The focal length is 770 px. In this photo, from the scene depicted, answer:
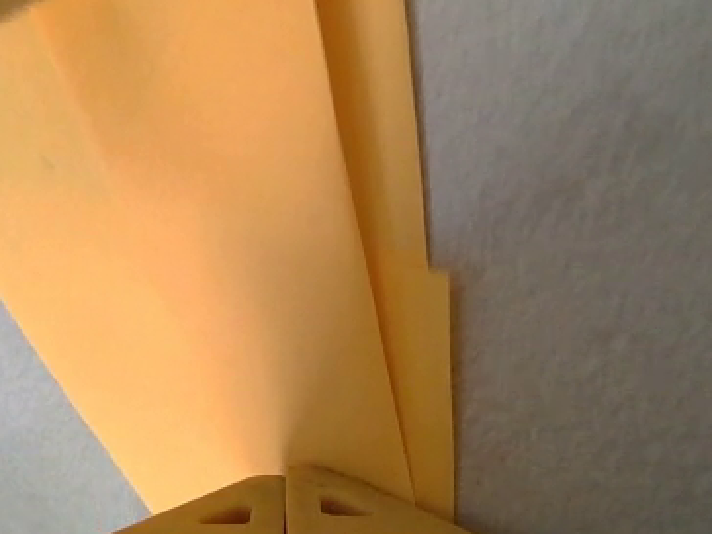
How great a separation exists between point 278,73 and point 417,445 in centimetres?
3.9

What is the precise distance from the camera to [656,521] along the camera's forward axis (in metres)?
0.067

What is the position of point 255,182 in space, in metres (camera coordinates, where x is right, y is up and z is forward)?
(-0.010, 0.008, 0.076)

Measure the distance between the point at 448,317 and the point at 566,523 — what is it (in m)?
0.022

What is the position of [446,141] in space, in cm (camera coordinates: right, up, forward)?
(0.7, 1.0, 6.4)

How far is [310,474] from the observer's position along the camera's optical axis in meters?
0.090

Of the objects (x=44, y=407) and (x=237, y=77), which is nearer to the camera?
(x=237, y=77)

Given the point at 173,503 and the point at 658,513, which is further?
the point at 173,503

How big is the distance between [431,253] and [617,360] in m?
0.017

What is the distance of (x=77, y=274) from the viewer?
106 mm

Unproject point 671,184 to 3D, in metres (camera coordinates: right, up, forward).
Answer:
(0.022, 0.006, 0.055)

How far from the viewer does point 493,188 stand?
0.207 feet

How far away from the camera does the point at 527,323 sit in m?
0.067

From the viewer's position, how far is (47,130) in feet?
0.313

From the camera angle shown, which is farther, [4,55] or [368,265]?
[4,55]

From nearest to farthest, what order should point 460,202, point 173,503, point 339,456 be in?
point 460,202 < point 339,456 < point 173,503

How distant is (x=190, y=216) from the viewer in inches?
3.31

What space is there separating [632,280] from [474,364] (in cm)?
1.7

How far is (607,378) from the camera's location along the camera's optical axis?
6.4 centimetres

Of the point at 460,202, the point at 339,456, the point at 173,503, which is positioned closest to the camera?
the point at 460,202

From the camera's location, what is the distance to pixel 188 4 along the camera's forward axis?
70 mm
